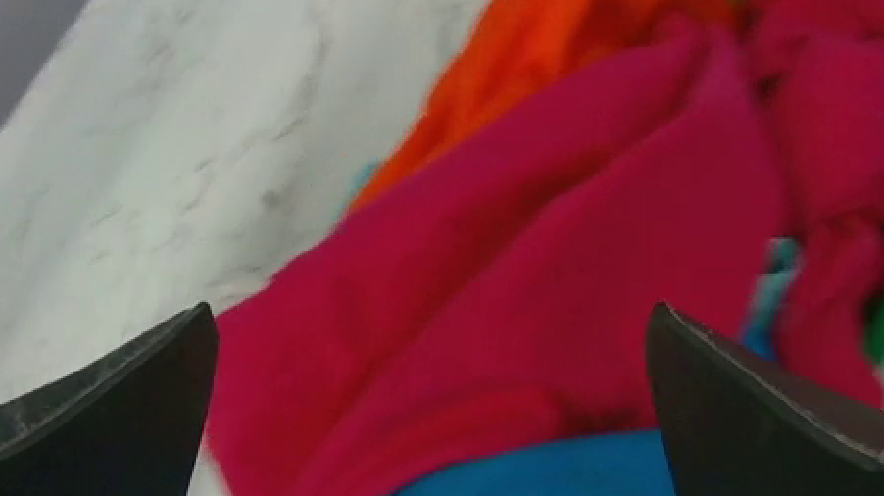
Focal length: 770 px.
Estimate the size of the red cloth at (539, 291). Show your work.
Actual size ≈ 23.6 cm
Edges: (226, 473), (772, 157)
Size in pixels = √((772 - 226)² + (473 - 157)²) = 631 px
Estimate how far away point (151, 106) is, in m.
0.59
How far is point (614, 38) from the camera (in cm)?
32.5
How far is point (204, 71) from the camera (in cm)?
58.1
